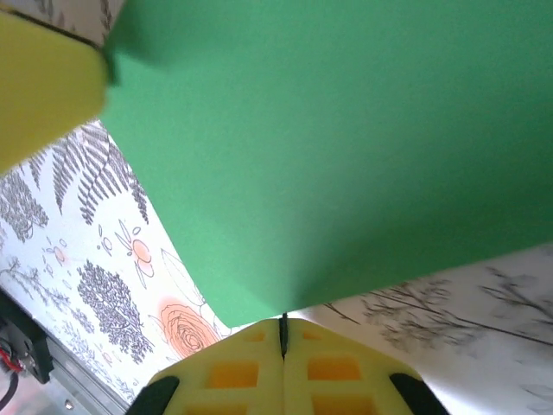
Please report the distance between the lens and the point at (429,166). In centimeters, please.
Close to 6.6 centimeters.
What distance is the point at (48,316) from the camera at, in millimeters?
240 millimeters or so.
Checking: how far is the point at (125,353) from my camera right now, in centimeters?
18.9 centimeters, roughly.
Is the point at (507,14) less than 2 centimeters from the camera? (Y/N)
N
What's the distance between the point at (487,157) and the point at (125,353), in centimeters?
They're about 20.1 centimeters apart.
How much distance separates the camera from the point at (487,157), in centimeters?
The point at (487,157) sits about 6.1 centimeters away.
